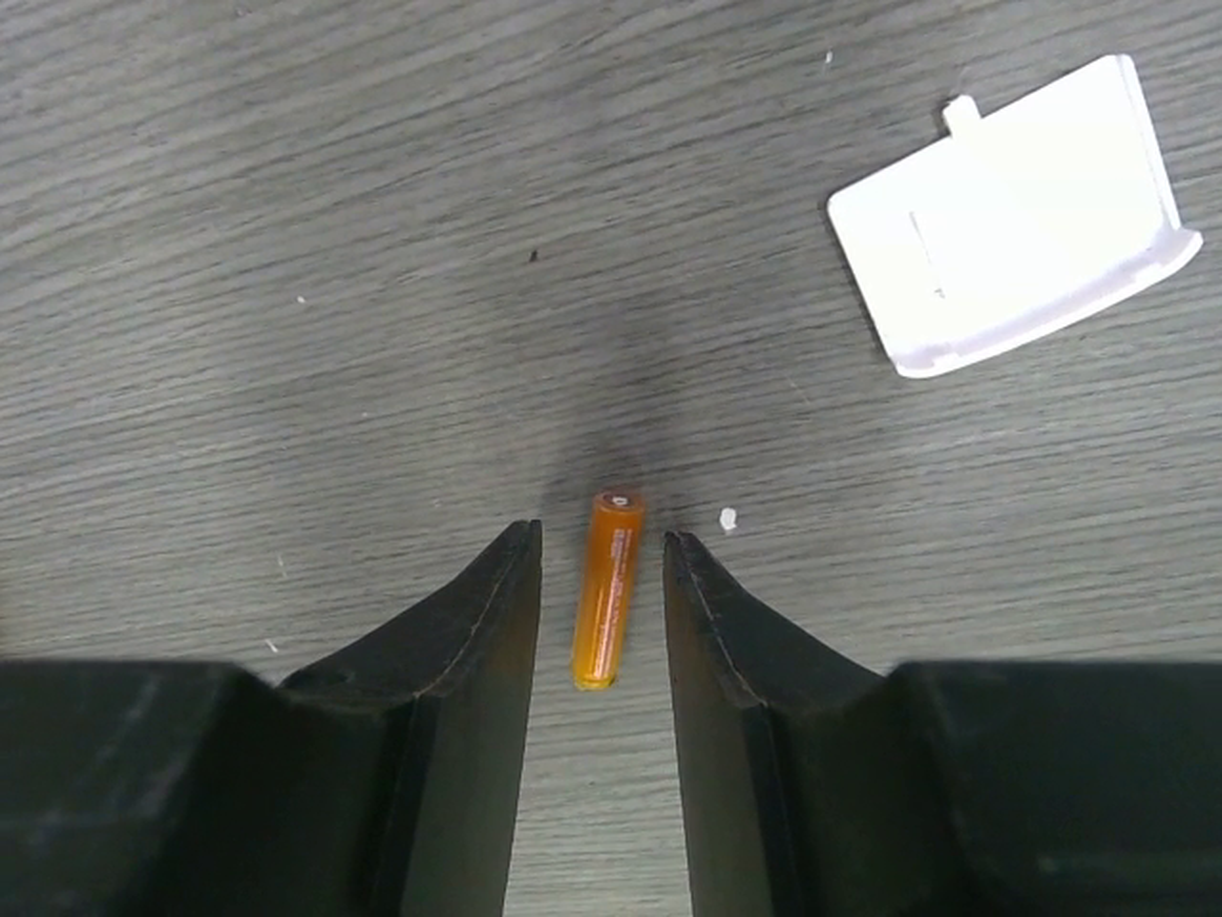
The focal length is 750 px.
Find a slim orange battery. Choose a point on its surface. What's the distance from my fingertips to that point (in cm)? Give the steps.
Where the fingertips would meet: pixel (599, 548), depth ≈ 14.9 cm
Slim orange battery: pixel (617, 520), depth ≈ 14.5 cm
Ahead = object depth - fingertip depth = 14.5 - 14.9 = -0.4 cm
Right of the fingertips ≈ 0.4 cm
Down from the fingertips ≈ -0.6 cm
Total distance = sqrt(ahead^2 + right^2 + down^2) = sqrt((-0.4)^2 + 0.4^2 + (-0.6)^2) = 0.8 cm
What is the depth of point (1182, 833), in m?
0.030
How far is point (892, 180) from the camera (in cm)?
12.5
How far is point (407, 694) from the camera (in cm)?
6.8
